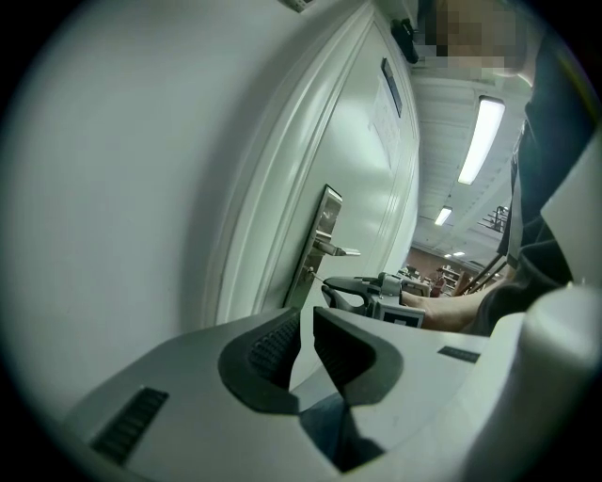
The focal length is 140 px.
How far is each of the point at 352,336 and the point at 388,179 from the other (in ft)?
2.337

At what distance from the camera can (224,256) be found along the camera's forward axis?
16.7cm

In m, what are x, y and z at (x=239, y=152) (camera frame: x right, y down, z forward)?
(-0.074, -0.104, 0.143)

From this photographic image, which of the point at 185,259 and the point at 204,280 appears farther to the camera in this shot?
the point at 204,280

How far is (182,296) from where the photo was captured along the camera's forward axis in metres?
0.149

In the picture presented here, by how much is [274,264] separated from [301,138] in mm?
225

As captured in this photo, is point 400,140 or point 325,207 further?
point 400,140

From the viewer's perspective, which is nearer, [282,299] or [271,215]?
[271,215]

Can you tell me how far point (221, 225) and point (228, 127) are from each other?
0.381 ft

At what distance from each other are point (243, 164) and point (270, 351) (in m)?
0.184

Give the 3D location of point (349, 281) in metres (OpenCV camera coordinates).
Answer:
(0.086, 0.075, 0.248)

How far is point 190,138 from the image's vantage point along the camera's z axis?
4.15 inches

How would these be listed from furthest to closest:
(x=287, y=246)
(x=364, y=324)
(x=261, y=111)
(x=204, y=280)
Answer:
(x=287, y=246), (x=204, y=280), (x=261, y=111), (x=364, y=324)

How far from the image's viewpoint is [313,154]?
0.240 metres

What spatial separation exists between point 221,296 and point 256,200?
0.455 feet

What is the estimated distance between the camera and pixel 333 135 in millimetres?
259

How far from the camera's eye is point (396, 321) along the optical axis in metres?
0.135

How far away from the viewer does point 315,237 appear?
1.010ft

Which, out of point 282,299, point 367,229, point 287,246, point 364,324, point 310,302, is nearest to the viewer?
point 364,324

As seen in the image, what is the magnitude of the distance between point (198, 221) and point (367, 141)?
0.477 m

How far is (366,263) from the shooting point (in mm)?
689

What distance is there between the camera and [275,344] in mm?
71

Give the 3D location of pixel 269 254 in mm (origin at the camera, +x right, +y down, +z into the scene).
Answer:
(-57, 25, 242)
